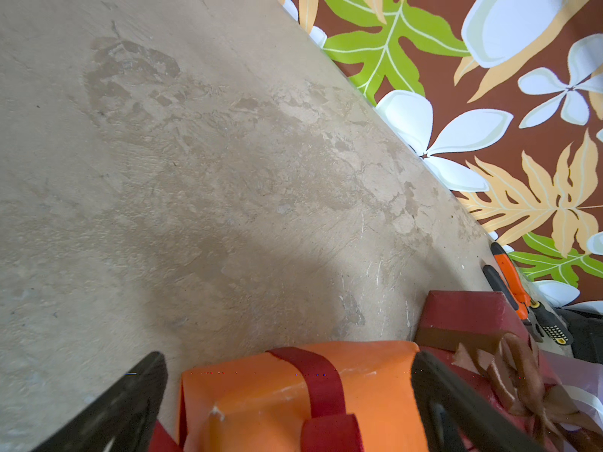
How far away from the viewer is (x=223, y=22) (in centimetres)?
24.2

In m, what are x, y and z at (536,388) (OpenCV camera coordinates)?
(0.188, 0.122, 0.210)

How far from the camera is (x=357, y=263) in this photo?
0.861 feet

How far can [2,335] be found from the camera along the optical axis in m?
0.120

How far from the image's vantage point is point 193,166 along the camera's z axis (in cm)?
19.2

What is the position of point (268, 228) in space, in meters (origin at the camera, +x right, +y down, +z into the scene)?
(-0.029, 0.002, 0.215)

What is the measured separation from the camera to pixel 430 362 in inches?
3.49

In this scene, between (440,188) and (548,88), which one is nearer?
(548,88)

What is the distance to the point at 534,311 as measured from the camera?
0.464 metres

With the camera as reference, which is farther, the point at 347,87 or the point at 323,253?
the point at 347,87

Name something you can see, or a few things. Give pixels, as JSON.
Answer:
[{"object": "orange box", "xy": [258, 407]}, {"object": "red ribbon", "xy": [319, 375]}]

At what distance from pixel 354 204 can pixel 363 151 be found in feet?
0.243

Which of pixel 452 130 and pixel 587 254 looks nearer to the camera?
pixel 452 130

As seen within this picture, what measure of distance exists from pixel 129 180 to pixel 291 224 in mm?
127

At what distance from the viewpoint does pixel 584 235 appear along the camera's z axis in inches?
16.96

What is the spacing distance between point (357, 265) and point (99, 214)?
8.53 inches

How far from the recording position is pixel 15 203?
133mm

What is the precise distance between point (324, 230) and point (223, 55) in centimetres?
18.2
